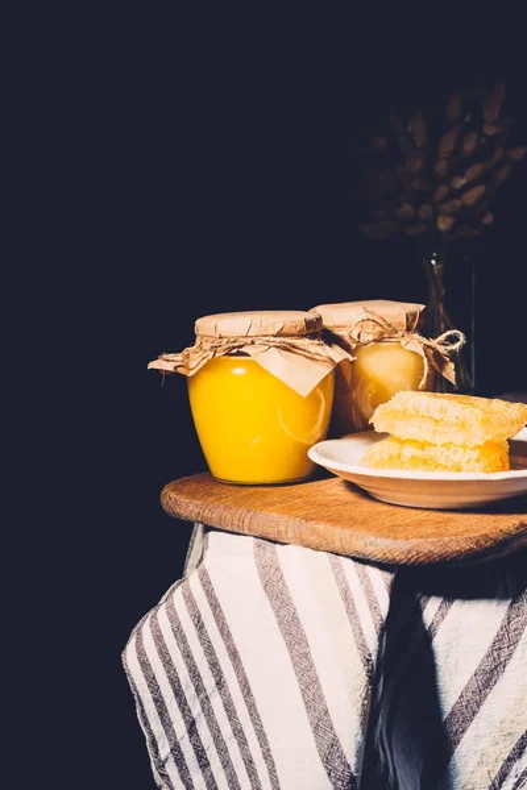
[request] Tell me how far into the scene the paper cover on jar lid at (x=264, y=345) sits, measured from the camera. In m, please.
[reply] 0.985
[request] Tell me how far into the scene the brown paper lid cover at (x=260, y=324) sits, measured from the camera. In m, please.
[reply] 0.988
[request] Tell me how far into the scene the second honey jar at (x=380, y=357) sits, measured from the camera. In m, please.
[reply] 1.065
